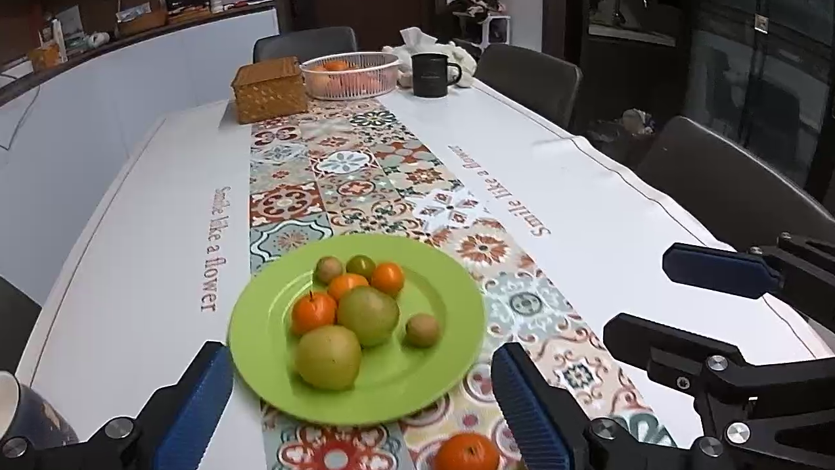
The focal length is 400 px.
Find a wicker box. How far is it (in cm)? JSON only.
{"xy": [269, 89], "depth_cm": 83.2}
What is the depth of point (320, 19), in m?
2.13
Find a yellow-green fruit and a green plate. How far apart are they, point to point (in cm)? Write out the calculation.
Yellow-green fruit: at (328, 356), depth ≈ 27.5 cm
Green plate: at (397, 380), depth ≈ 29.3 cm
Offset across the image ≈ 5.6 cm
Depth offset = 29.3 - 27.5 = 1.8 cm
Total distance = √(offset across the image² + depth offset²) = √(5.6² + 1.8²) = 5.9 cm
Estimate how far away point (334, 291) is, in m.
0.35
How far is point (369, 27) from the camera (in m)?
2.22
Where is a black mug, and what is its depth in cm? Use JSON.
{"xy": [430, 66], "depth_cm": 86.3}
